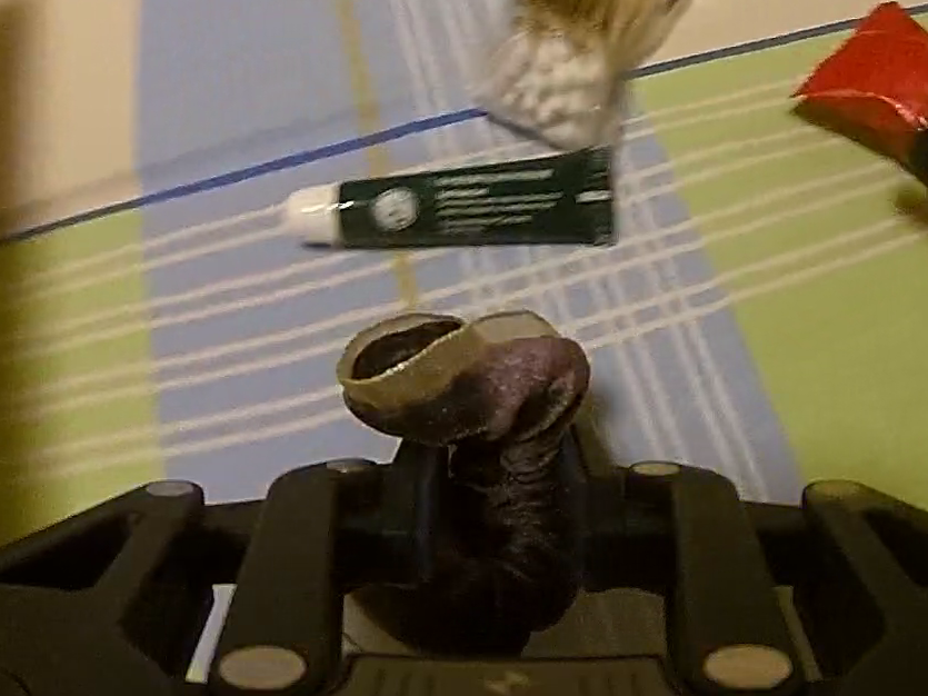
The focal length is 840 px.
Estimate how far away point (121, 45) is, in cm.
24.7
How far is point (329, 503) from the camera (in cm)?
9.2
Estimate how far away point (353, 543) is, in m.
0.097
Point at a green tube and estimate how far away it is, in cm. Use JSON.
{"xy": [562, 197], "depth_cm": 20.8}
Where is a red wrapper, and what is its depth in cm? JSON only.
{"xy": [889, 81], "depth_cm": 20.7}
